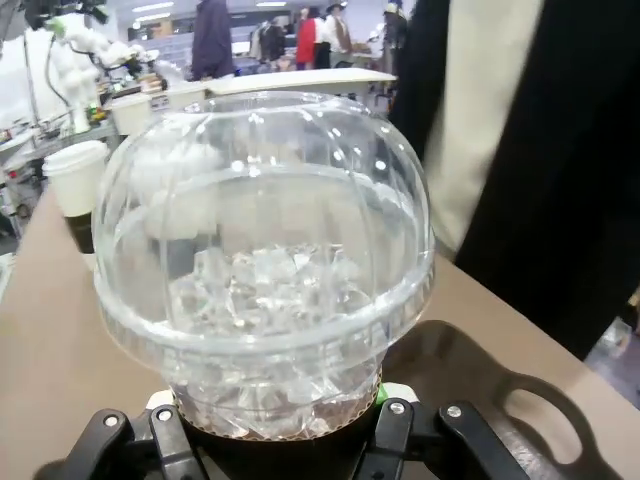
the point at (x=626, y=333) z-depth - 128 cm
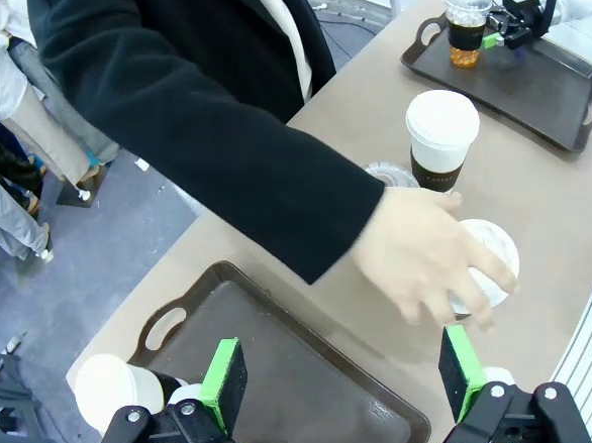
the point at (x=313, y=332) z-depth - 46 cm
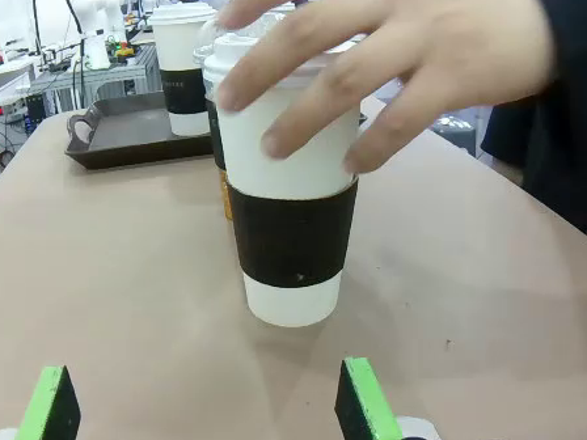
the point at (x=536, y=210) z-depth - 43 cm
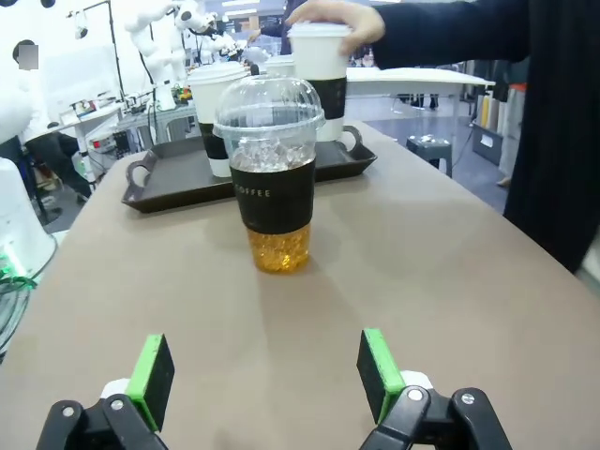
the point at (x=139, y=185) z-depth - 52 cm
